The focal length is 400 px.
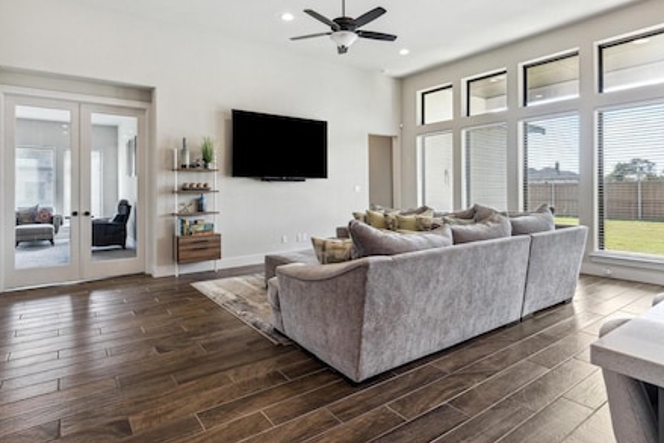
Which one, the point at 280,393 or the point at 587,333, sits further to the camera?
the point at 587,333

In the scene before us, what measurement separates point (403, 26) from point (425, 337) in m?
4.32

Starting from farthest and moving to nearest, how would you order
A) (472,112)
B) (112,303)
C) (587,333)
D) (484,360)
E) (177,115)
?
1. (472,112)
2. (177,115)
3. (112,303)
4. (587,333)
5. (484,360)

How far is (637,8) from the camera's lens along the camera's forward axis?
477cm

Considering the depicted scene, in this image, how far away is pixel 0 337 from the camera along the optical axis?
318cm

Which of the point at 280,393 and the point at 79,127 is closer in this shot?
the point at 280,393

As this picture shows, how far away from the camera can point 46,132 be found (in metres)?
4.64

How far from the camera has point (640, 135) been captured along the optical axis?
16.6 feet

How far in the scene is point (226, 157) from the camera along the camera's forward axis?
19.0 feet

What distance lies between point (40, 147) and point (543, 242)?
553 centimetres

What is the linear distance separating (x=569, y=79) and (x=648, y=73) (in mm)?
897

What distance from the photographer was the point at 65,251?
489cm

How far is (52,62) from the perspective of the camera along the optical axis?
4395mm

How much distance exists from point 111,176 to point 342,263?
13.3ft

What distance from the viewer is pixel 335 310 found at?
2466mm

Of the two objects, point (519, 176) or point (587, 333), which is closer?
point (587, 333)

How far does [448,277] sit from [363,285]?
2.42ft

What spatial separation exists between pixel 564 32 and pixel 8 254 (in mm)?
7665

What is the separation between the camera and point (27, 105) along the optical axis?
14.8 ft

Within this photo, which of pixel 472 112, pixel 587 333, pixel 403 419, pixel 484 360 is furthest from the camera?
pixel 472 112

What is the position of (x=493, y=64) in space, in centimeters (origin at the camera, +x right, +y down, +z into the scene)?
(259, -255, 633)

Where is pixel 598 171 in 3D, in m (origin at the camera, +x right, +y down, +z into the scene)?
(3.53, -0.68, 5.41)

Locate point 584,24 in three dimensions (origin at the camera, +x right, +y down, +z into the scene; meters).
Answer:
(3.36, -2.64, 5.25)
